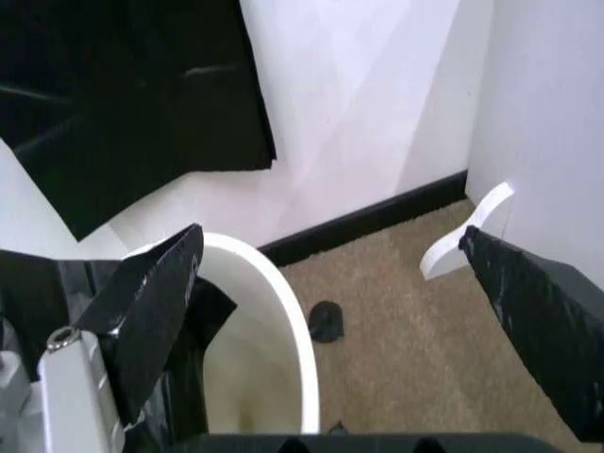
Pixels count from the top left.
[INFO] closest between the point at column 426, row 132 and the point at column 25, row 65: point at column 25, row 65
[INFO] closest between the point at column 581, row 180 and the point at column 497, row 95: point at column 581, row 180
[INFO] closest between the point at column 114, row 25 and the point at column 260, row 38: point at column 114, row 25
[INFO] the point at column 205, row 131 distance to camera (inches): 16.0
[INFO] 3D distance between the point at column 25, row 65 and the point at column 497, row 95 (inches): 24.1
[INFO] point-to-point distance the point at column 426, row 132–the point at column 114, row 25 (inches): 18.1
